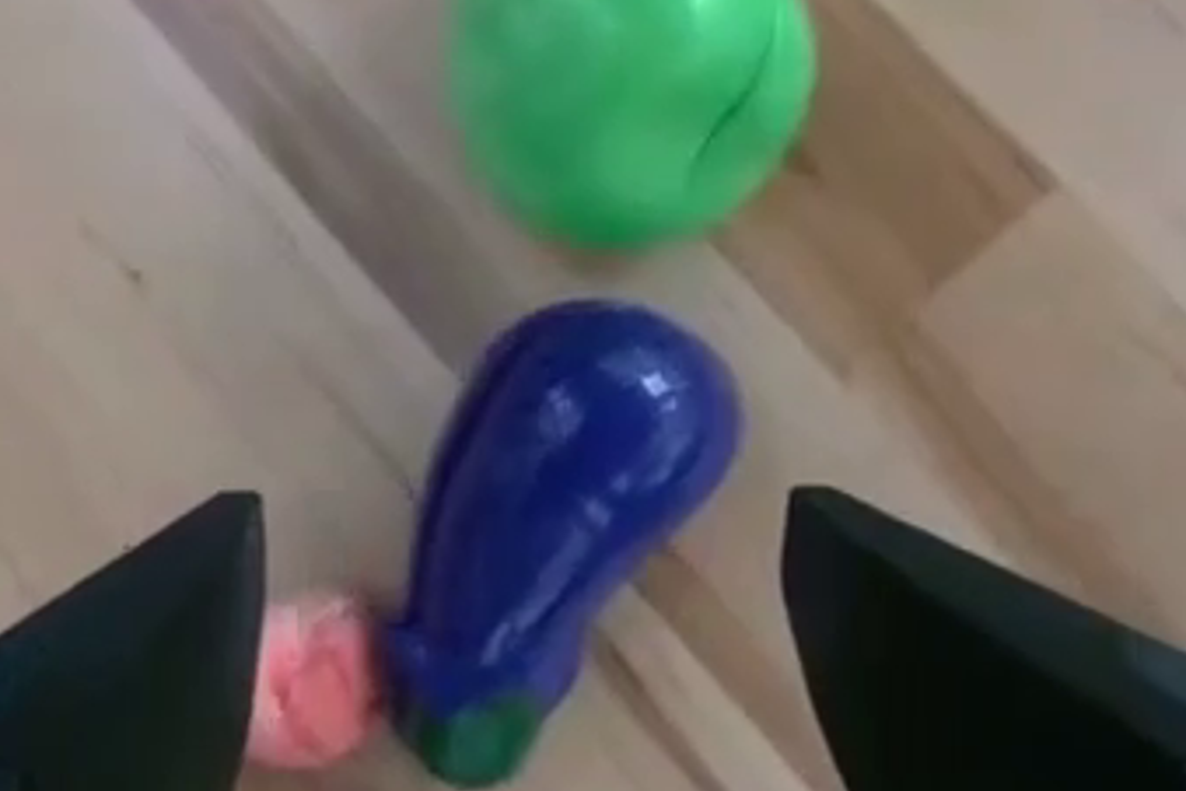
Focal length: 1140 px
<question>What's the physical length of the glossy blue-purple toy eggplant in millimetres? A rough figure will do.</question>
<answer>68</answer>
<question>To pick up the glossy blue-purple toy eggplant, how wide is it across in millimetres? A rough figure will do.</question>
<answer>30</answer>
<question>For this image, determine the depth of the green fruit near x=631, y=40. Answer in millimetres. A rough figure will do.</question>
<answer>139</answer>
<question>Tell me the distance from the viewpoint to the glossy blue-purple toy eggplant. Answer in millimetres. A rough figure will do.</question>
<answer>151</answer>
